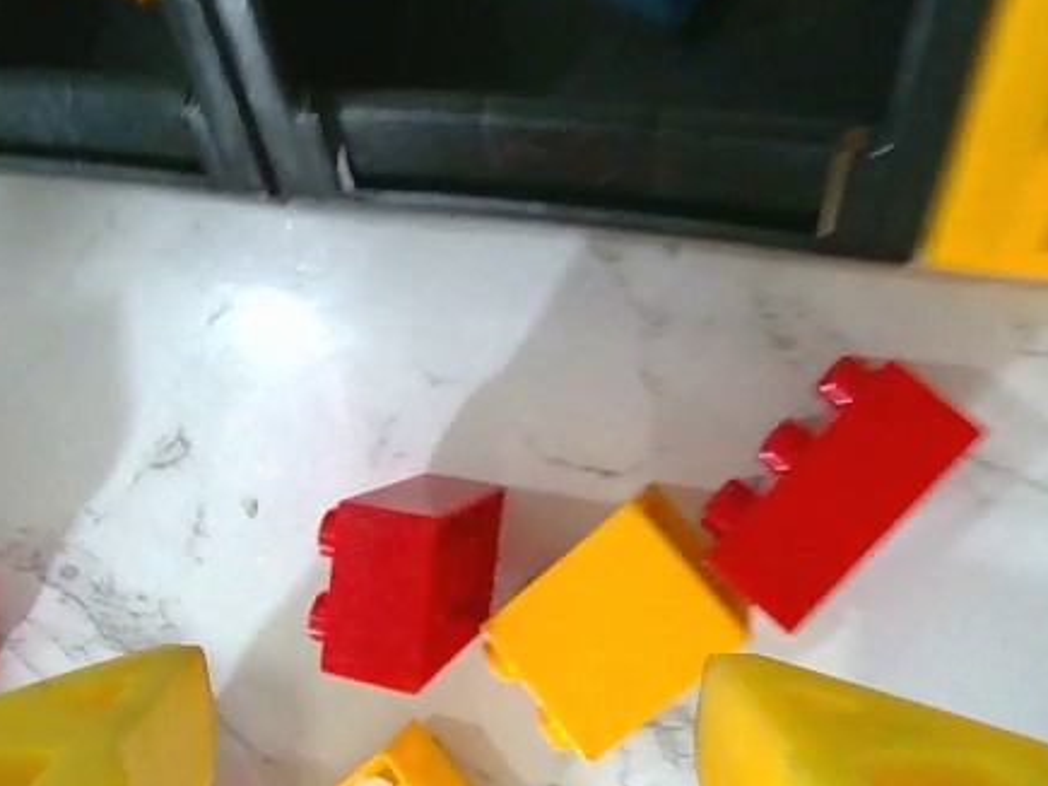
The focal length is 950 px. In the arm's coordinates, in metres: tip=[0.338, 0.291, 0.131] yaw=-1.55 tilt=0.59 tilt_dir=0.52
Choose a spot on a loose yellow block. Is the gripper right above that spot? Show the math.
Loose yellow block: at (615, 620)
Where the gripper would land: (601, 567)
Error right in the picture ≈ 0.003 m
Error up in the picture ≈ -0.010 m
Picture right, in the arm's axes = (cos(yaw), sin(yaw)) = (cos(-1.55), sin(-1.55)) = (0.021, -1.000)
Picture up, in the arm's axes = (-sin(yaw), cos(yaw)) = (1.000, 0.021)
Move = error right × picture right + error up × picture up = 0.003 × (0.021, -1.000) + (-0.010) × (1.000, 0.021) = (-0.010, -0.003) m
Target = tip + move = (0.338, 0.291) + (-0.010, -0.003) = (0.328, 0.288) m
Distance to move = √((-0.010)² + (-0.003)²) = 0.010 m
Lined up (within 0.02 m)? 0.010 < 0.02, so yes
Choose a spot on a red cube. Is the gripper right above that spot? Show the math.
Red cube: at (403, 579)
Where the gripper would land: (601, 567)
Error right in the picture ≈ -0.032 m
Error up in the picture ≈ -0.001 m
Picture right, in the arm's axes = (cos(yaw), sin(yaw)) = (cos(-1.55), sin(-1.55)) = (0.021, -1.000)
Picture up, in the arm's axes = (-sin(yaw), cos(yaw)) = (1.000, 0.021)
Move = error right × picture right + error up × picture up = -0.032 × (0.021, -1.000) + (-0.001) × (1.000, 0.021) = (-0.002, 0.032) m
Target = tip + move = (0.338, 0.291) + (-0.002, 0.032) = (0.336, 0.323) m
Distance to move = √((-0.002)² + 0.032²) = 0.032 m
Lined up (within 0.02 m)? 0.032 ≥ 0.02, so no
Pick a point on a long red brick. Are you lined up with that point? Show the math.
Long red brick: at (842, 483)
Where the gripper would land: (601, 567)
Error right in the picture ≈ 0.041 m
Error up in the picture ≈ 0.016 m
Picture right, in the arm's axes = (cos(yaw), sin(yaw)) = (cos(-1.55), sin(-1.55)) = (0.021, -1.000)
Picture up, in the arm's axes = (-sin(yaw), cos(yaw)) = (1.000, 0.021)
Move = error right × picture right + error up × picture up = 0.041 × (0.021, -1.000) + 0.016 × (1.000, 0.021) = (0.017, -0.041) m
Target = tip + move = (0.338, 0.291) + (0.017, -0.041) = (0.355, 0.250) m
Distance to move = √(0.017² + (-0.041)²) = 0.044 m
Lined up (within 0.02 m)? 0.044 ≥ 0.02, so no
